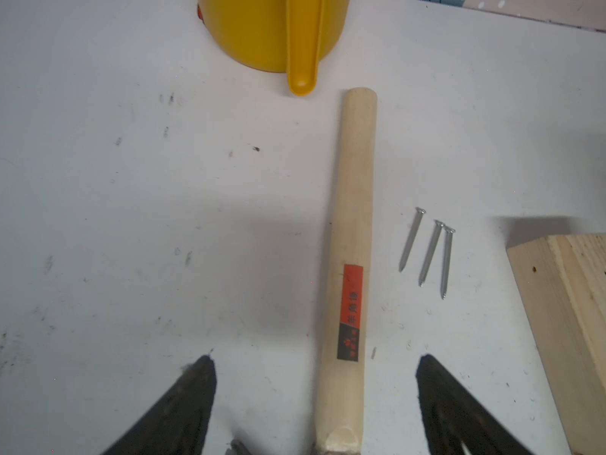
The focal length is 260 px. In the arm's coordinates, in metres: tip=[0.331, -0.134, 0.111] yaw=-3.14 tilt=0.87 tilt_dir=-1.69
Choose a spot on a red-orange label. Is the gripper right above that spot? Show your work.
Red-orange label: at (349, 327)
Spot straight below the gripper: (294, 351)
Offset right in the image: about 0.036 m
Offset up in the image: about 0.015 m
Image right, in the arm's axes = (cos(yaw), sin(yaw)) = (cos(-3.14), sin(-3.14)) = (-1.000, -0.002)
Image up, in the arm's axes = (-sin(yaw), cos(yaw)) = (0.002, -1.000)
Move = offset right * image right + offset up * image up = 0.036 * (-1.000, -0.002) + 0.015 * (0.002, -1.000) = (-0.036, -0.015) m
Target = tip + move = (0.331, -0.134) + (-0.036, -0.015) = (0.295, -0.149) m
Distance to move = sqrt((-0.036)^2 + (-0.015)^2) = 0.039 m
Lined up (within 0.02 m)? 0.039 >= 0.02, so no
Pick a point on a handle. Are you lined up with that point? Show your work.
Handle: at (339, 402)
Spot straight below the gripper: (294, 351)
Offset right in the image: about 0.028 m
Offset up in the image: about -0.026 m
Image right, in the arm's axes = (cos(yaw), sin(yaw)) = (cos(-3.14), sin(-3.14)) = (-1.000, -0.002)
Image up, in the arm's axes = (-sin(yaw), cos(yaw)) = (0.002, -1.000)
Move = offset right * image right + offset up * image up = 0.028 * (-1.000, -0.002) + (-0.026) * (0.002, -1.000) = (-0.028, 0.026) m
Target = tip + move = (0.331, -0.134) + (-0.028, 0.026) = (0.303, -0.108) m
Distance to move = sqrt((-0.028)^2 + 0.026^2) = 0.038 m
Lined up (within 0.02 m)? 0.038 >= 0.02, so no
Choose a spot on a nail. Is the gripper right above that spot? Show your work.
Nail: at (420, 211)
Spot straight below the gripper: (294, 351)
Offset right in the image: about 0.113 m
Offset up in the image: about 0.111 m
Image right, in the arm's axes = (cos(yaw), sin(yaw)) = (cos(-3.14), sin(-3.14)) = (-1.000, -0.002)
Image up, in the arm's axes = (-sin(yaw), cos(yaw)) = (0.002, -1.000)
Move = offset right * image right + offset up * image up = 0.113 * (-1.000, -0.002) + 0.111 * (0.002, -1.000) = (-0.113, -0.111) m
Target = tip + move = (0.331, -0.134) + (-0.113, -0.111) = (0.218, -0.245) m
Distance to move = sqrt((-0.113)^2 + (-0.111)^2) = 0.158 m
Lined up (within 0.02 m)? 0.158 >= 0.02, so no
